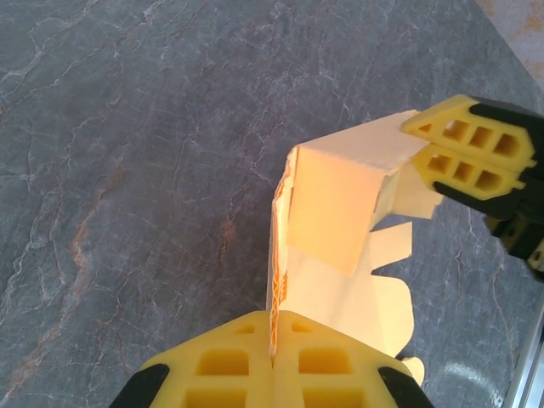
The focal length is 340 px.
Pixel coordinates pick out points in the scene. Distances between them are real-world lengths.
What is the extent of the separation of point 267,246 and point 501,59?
20.05 inches

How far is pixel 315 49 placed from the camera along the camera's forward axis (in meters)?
0.371

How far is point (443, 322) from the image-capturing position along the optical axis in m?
0.361

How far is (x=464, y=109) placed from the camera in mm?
165

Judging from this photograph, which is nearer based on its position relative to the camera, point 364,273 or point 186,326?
point 186,326

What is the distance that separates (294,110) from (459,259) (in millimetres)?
261

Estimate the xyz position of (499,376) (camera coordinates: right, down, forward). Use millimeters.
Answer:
(264, 195, 377)

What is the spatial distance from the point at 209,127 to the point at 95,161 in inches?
3.89

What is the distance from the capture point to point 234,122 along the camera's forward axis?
31.1cm

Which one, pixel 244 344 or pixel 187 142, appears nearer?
pixel 244 344

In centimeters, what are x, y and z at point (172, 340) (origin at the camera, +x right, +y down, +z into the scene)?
(-7.2, 10.3, 25.1)

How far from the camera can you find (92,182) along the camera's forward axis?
252 mm

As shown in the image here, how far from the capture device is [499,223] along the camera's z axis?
20.6cm

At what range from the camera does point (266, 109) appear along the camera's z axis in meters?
0.329

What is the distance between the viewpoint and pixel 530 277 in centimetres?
43.7

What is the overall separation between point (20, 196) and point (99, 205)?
0.164 ft

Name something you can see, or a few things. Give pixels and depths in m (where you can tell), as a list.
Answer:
- bench (128, 170): 0.265 m
- box (340, 213)

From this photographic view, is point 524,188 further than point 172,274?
No
